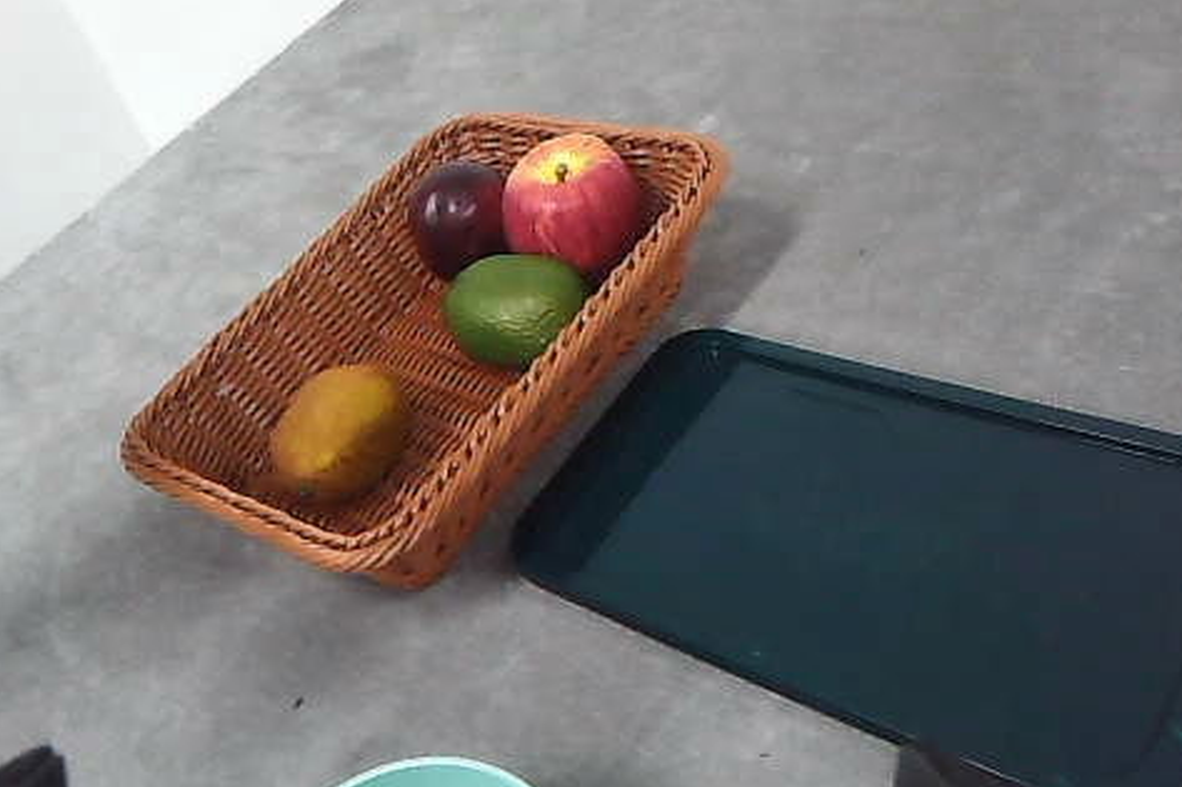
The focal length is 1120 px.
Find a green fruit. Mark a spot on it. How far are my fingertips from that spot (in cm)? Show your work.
Where the fingertips would meet: at (489, 779), depth ≈ 12.3 cm
Green fruit: at (513, 306), depth ≈ 52.2 cm
Ahead = object depth - fingertip depth = 52.2 - 12.3 = 39.9 cm
Right of the fingertips ≈ 1.4 cm
Down from the fingertips ≈ -12.4 cm
Distance = √(ahead² + right² + down²) = √(39.9² + 1.4² + (-12.4)²) = 41.8 cm
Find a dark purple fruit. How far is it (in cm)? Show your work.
Location: (461, 216)
Opposite edges: (418, 234), (500, 193)
Size in pixels = √((500 - 418)² + (234 - 193)²) = 92 px
True size ≈ 4.9 cm
Distance from the camera = focal length · true size / size in pixels = 1120 · 4.9 / 92 = 59.7 cm
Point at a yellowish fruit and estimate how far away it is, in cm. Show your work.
Location: (336, 430)
Opposite edges: (312, 505), (368, 363)
Size in pixels = √((368 - 312)² + (505 - 363)²) = 153 px
True size ≈ 7.1 cm
Distance from the camera = focal length · true size / size in pixels = 1120 · 7.1 / 153 = 52.0 cm
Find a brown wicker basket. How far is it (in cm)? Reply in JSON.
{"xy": [236, 386], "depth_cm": 57.6}
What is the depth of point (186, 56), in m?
1.36
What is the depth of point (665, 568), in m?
0.47
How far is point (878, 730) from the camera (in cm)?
39.1
